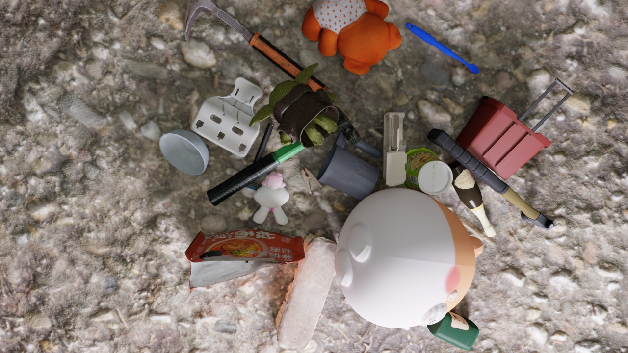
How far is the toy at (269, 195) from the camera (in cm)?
94.9
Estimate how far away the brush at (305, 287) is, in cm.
97.8
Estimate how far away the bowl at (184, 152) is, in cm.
90.5
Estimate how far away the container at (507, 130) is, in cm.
90.8
